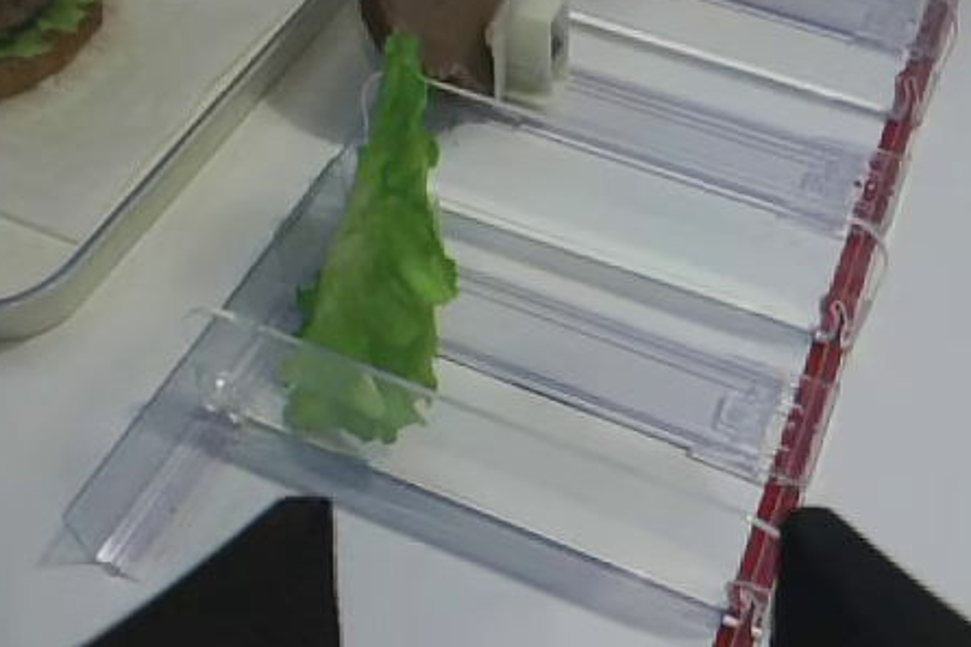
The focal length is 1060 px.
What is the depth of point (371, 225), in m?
0.28
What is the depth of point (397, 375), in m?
0.28
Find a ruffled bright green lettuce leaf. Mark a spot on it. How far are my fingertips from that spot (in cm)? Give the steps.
Where the fingertips would meet: pixel (565, 555), depth ≈ 12.2 cm
Ruffled bright green lettuce leaf: pixel (386, 277), depth ≈ 27.3 cm
Ahead = object depth − fingertip depth = 27.3 − 12.2 = 15.1 cm
Right of the fingertips ≈ -4.7 cm
Down from the fingertips ≈ -4.1 cm
Distance = √(ahead² + right² + down²) = √(15.1² + (-4.7)² + (-4.1)²) = 16.3 cm
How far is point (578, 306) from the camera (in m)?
0.36
